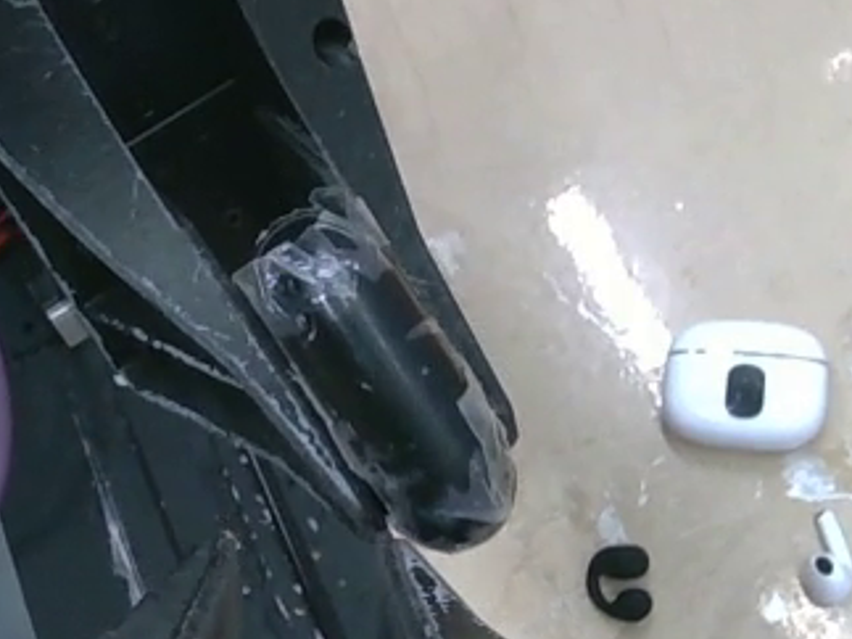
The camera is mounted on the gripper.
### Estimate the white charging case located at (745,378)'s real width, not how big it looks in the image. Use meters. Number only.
0.053

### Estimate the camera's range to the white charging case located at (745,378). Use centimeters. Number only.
35.0

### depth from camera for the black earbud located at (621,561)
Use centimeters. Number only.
36.2

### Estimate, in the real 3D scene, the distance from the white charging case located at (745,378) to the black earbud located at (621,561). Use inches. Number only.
2.9

